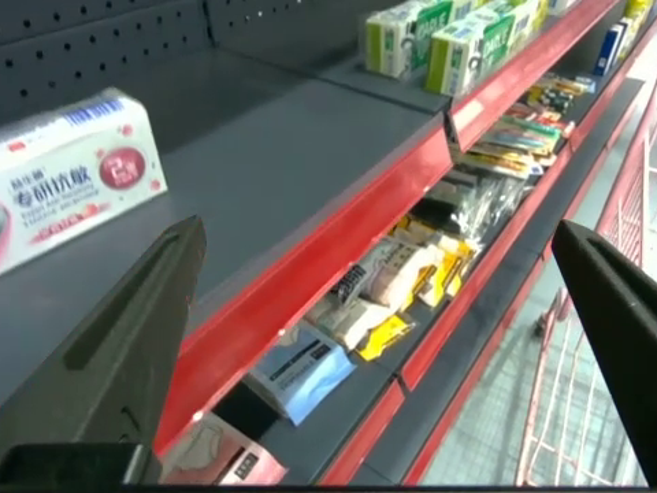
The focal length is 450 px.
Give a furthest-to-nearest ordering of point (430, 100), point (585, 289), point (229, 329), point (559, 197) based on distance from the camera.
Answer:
point (559, 197)
point (430, 100)
point (229, 329)
point (585, 289)

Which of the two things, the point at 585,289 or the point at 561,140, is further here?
the point at 561,140

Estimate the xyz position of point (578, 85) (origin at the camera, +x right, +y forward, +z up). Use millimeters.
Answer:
(765, 1346, 491)

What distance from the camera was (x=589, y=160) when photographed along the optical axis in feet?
5.370

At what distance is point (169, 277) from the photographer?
0.104 meters

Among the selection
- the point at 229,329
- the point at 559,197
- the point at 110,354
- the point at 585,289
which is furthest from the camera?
the point at 559,197

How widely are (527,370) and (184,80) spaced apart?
1141mm

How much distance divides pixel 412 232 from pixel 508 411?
632mm

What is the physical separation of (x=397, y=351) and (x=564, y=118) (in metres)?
0.903

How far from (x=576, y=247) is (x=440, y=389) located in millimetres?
1017

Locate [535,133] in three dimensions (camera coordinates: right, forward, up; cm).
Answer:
(52.2, 111.0, 28.3)

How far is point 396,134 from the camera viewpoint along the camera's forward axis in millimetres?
361

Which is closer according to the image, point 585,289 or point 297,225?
point 585,289

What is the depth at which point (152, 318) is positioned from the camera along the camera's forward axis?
0.094 metres

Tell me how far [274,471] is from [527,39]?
0.587 m

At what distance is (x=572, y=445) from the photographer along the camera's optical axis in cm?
105.9

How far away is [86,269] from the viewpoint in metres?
0.261

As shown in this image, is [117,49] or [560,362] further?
[560,362]

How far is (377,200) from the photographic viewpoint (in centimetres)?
32.2

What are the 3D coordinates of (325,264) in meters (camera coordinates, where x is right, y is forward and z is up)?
(-0.001, 0.291, -0.012)

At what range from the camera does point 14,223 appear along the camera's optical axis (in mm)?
252

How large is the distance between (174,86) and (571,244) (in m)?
0.435

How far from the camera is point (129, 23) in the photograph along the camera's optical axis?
1.548 ft
